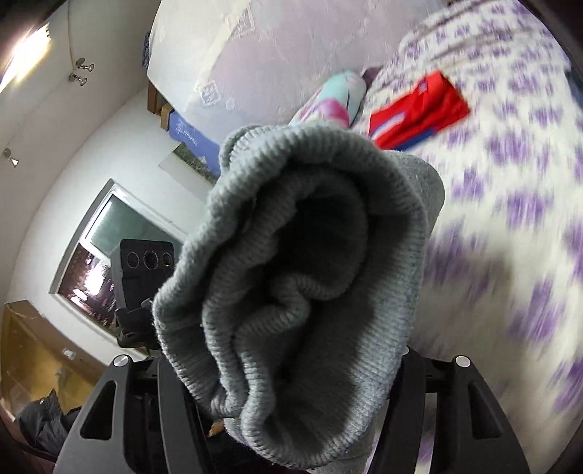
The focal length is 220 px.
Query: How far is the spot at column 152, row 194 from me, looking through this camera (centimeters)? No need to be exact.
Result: That's 157 cm.
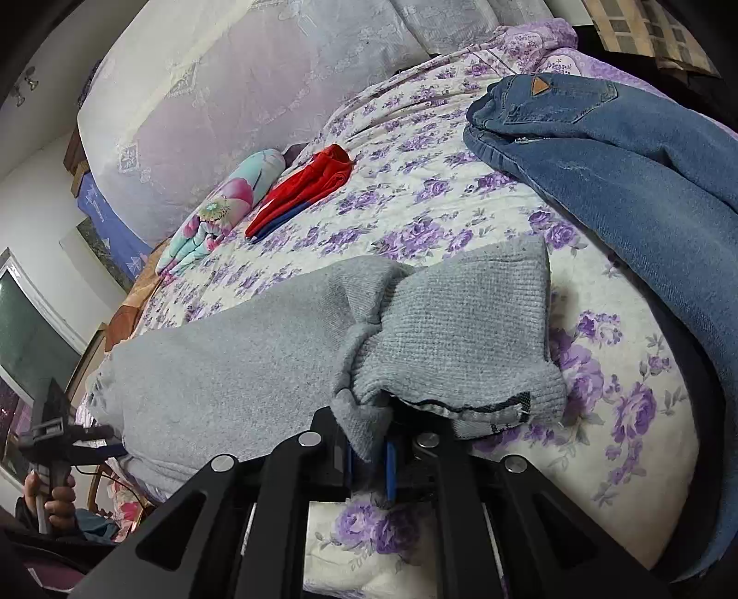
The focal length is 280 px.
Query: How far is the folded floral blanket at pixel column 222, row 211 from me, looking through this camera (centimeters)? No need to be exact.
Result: That's 61 cm.
